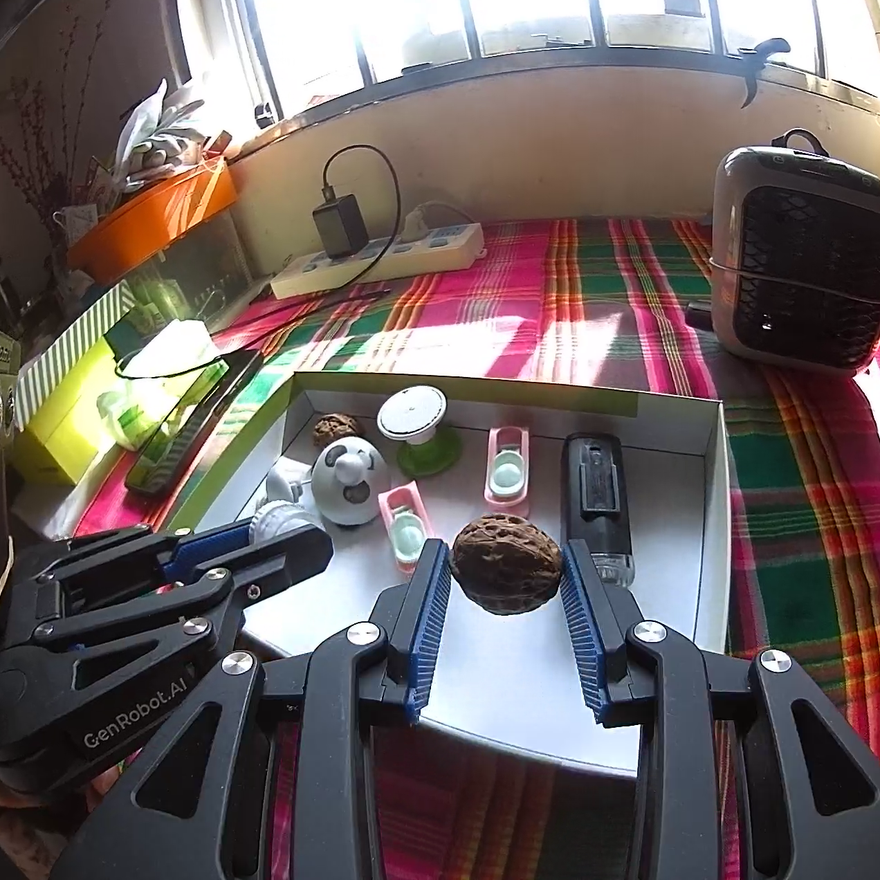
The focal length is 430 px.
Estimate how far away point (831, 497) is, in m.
0.159
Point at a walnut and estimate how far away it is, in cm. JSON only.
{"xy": [505, 562], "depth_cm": 10.4}
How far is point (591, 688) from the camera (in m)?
0.073
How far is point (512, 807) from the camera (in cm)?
10.4
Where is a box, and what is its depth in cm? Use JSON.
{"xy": [505, 688], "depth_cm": 13.4}
